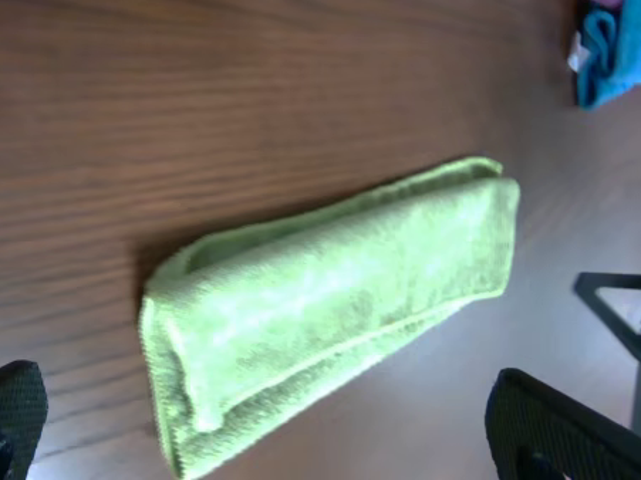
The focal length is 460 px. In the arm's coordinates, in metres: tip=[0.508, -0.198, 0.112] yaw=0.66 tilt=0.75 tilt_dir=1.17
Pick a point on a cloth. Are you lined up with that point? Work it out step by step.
Cloth: at (330, 303)
Going straight down, the gripper lands at: (74, 279)
Error right in the picture ≈ 0.135 m
Error up in the picture ≈ -0.030 m
Picture right, in the arm's axes = (cos(yaw), sin(yaw)) = (cos(0.66), sin(0.66)) = (0.790, 0.613)
Picture up, in the arm's axes = (-sin(yaw), cos(yaw)) = (-0.613, 0.790)
Move = error right × picture right + error up × picture up = 0.135 × (0.790, 0.613) + (-0.030) × (-0.613, 0.790) = (0.125, 0.059) m
Goal = tip + move = (0.508, -0.198) + (0.125, 0.059) = (0.633, -0.139) m
Distance to move = √(0.125² + 0.059²) = 0.138 m
Lined up (within 0.02 m)? 0.138 ≥ 0.02, so no
